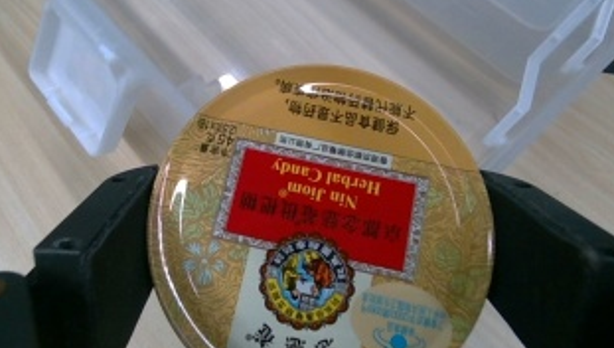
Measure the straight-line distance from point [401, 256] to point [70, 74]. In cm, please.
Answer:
~20.0 centimetres.
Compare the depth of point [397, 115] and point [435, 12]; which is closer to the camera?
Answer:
Point [397, 115].
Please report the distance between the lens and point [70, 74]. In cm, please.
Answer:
~20.9 centimetres.
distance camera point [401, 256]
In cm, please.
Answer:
~8.1 centimetres.
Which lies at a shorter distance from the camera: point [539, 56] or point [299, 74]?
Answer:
Point [299, 74].
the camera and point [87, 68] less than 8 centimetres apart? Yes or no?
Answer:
No.
